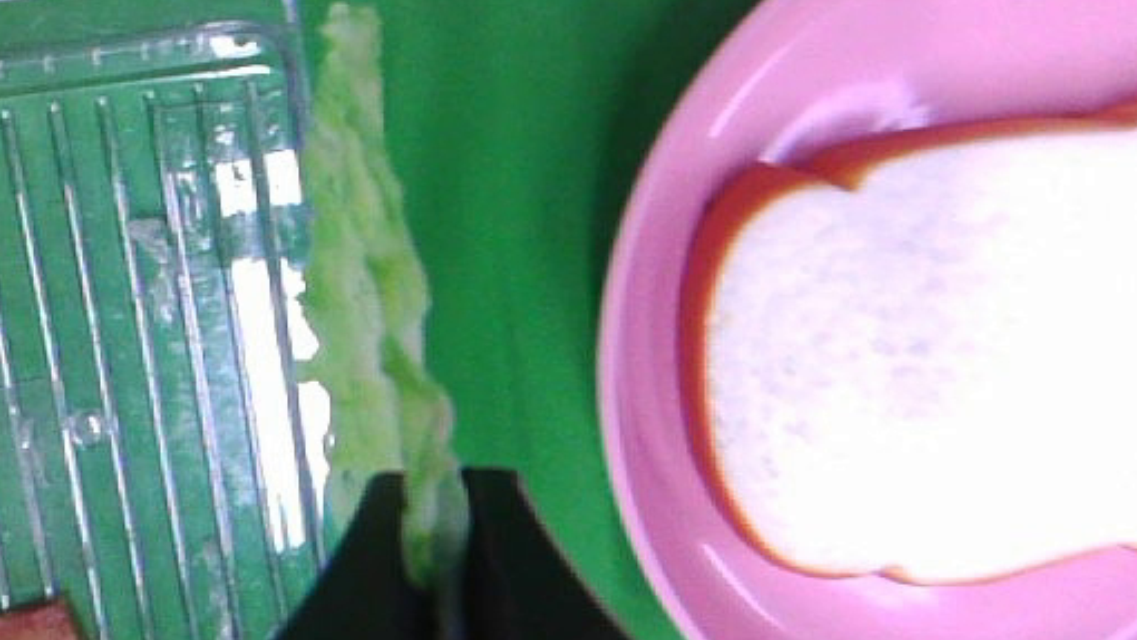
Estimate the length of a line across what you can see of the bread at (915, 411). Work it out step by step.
Physical size ≈ 10.0 cm
Edge pixels: (915, 132), (915, 580)
Apparent size = 580 − 132 = 448 px
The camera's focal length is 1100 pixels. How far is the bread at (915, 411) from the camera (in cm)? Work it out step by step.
Distance from the camera = focal length × physical size / apparent size = 1100 × 10.0 / 448 = 24.6 cm
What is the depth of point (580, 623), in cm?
8.6
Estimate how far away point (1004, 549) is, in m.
0.248
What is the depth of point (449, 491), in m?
0.109
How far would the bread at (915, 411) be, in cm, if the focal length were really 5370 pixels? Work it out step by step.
Distance from the camera = focal length × physical size / apparent size = 5370 × 10.0 / 448 = 119.9 cm
